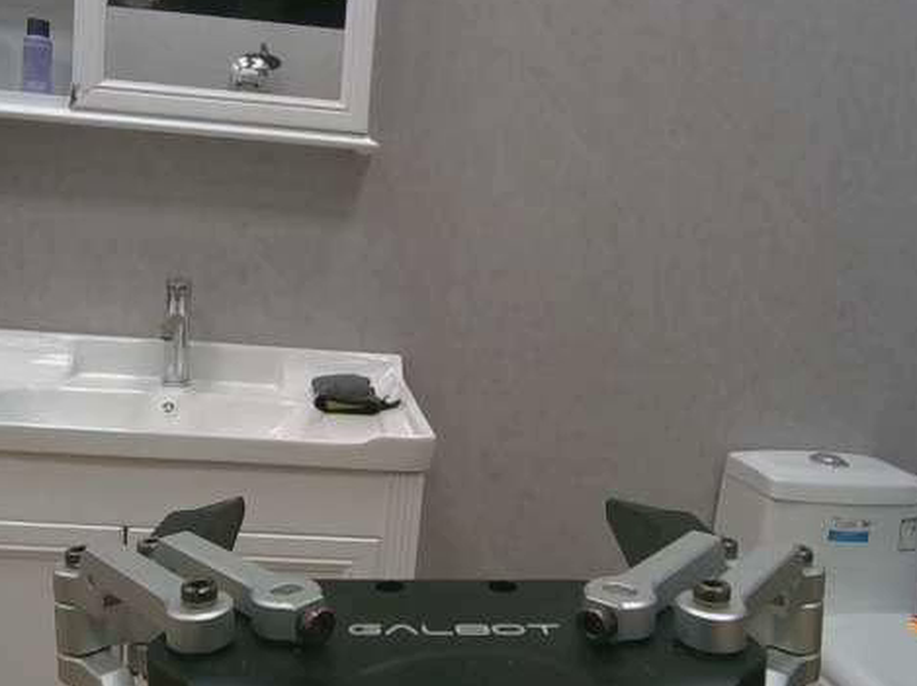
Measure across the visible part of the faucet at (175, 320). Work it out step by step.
Real size ≈ 18.9 cm
Opposite edges: (175, 278), (175, 385)
Size in the image = 385 − 278 = 107 px
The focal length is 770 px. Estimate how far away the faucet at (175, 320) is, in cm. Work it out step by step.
Distance = focal length × real size / size in the image = 770 × 18.9 / 107 = 136.0 cm
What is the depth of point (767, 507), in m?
1.357
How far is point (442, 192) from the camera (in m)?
1.398
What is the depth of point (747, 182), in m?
1.436
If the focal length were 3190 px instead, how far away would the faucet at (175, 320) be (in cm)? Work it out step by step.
Distance = focal length × real size / size in the image = 3190 × 18.9 / 107 = 563.5 cm
